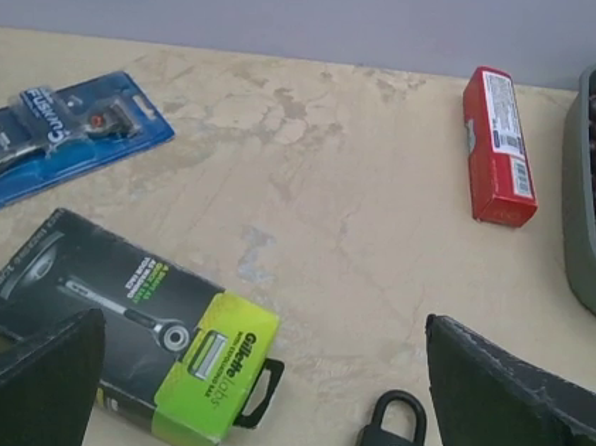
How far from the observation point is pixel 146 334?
0.359 metres

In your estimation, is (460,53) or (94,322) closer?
(94,322)

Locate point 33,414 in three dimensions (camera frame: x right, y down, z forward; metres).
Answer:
(-0.051, 0.037, 0.105)

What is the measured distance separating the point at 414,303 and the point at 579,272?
0.162 m

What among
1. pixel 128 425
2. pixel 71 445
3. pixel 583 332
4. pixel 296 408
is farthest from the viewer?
pixel 583 332

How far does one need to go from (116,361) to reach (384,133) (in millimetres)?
374

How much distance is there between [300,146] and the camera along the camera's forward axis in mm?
560

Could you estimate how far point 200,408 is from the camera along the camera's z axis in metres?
0.340

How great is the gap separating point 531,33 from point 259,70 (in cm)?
31.9

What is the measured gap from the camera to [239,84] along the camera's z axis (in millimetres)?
591

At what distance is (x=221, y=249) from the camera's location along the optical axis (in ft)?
1.543

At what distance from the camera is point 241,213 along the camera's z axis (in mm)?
497

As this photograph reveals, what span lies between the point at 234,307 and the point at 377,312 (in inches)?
5.57

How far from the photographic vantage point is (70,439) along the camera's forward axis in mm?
123

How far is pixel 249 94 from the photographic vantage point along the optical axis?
0.586 meters

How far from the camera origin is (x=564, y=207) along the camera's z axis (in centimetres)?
58.2

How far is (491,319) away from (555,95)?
36.7cm

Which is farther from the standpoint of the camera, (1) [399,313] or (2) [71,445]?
(1) [399,313]

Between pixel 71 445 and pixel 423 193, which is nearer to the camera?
pixel 71 445

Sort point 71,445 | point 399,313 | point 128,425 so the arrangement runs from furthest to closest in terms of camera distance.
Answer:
1. point 399,313
2. point 128,425
3. point 71,445

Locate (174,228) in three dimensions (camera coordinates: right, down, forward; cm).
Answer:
(-10.6, 0.5, 47.2)

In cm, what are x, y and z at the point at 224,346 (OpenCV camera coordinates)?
(-4.9, 8.3, 36.8)

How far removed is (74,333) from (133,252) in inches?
10.78
